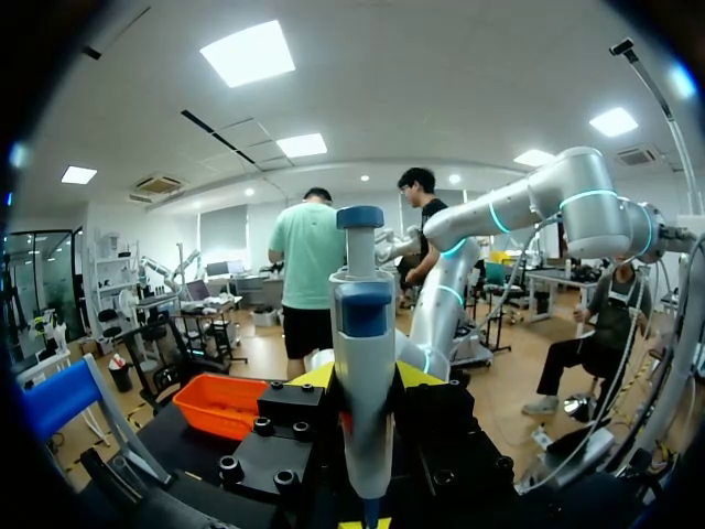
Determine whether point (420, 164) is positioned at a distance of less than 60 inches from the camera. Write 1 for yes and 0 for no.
0
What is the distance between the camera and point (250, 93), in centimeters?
140.5
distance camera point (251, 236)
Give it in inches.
201.6
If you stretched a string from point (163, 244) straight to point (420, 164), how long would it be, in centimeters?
568.6
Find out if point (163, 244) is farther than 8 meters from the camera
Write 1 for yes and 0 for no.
0
